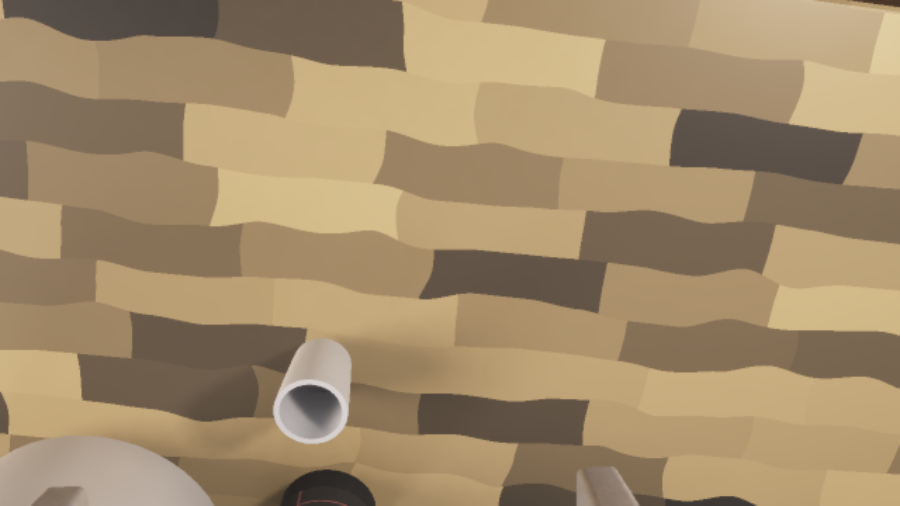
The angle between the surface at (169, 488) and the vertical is 6°.
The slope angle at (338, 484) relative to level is 89°.
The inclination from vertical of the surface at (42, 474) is 4°.
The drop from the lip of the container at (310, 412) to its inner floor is 4.0 centimetres.
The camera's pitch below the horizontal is 70°.
